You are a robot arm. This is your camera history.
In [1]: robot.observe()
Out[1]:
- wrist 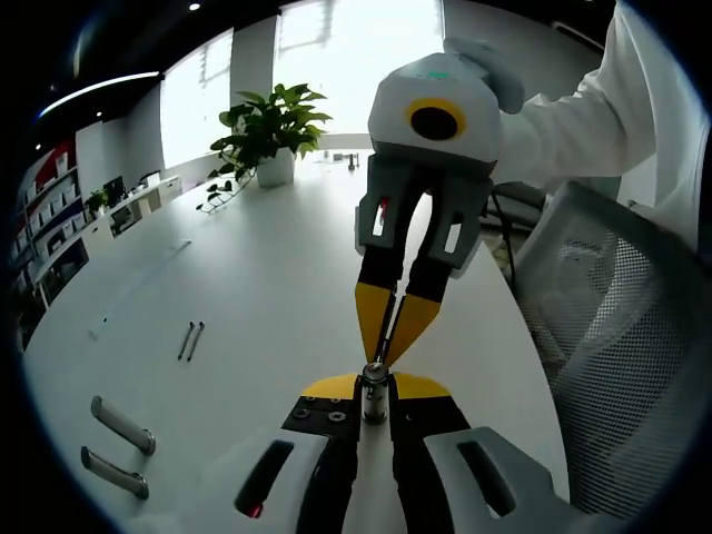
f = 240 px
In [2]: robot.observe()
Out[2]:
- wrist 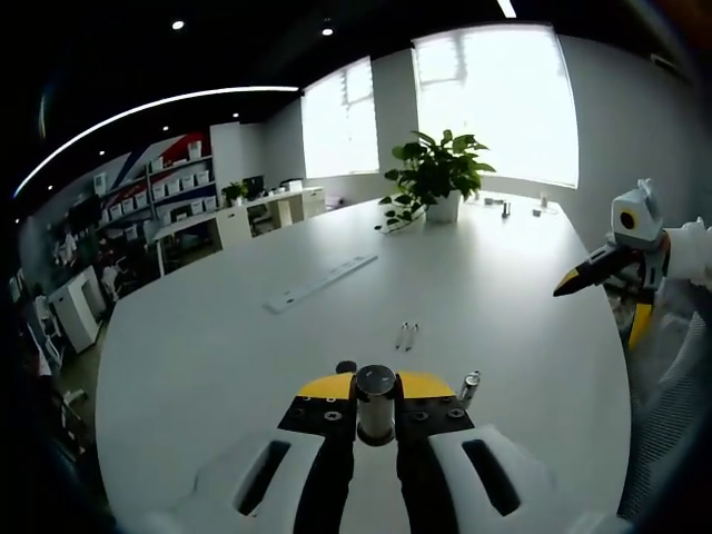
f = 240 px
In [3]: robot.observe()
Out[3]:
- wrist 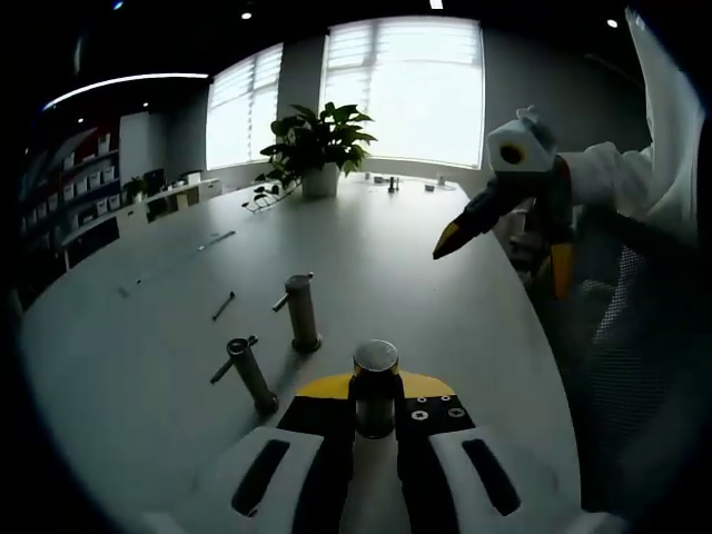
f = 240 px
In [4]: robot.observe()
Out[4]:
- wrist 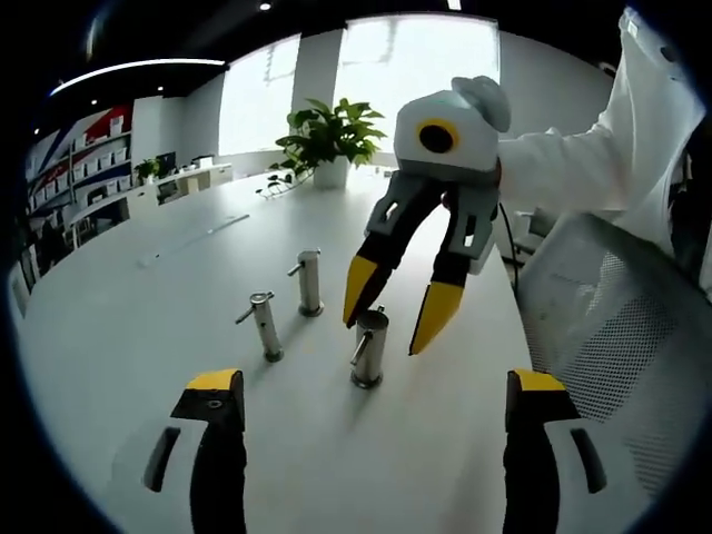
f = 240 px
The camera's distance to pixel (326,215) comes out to fifty-four centimetres.
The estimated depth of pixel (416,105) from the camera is twelve centimetres.
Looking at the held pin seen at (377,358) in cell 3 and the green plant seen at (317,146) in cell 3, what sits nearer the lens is the held pin.
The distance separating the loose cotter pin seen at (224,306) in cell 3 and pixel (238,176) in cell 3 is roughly three hundred fifty centimetres.
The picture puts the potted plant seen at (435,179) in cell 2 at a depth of seventy-five centimetres.
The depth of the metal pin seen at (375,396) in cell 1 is twelve centimetres.
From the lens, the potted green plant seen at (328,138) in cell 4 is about seventy-two centimetres away.
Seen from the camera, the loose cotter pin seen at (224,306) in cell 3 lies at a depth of twenty-three centimetres.
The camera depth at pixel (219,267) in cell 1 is thirty-one centimetres.
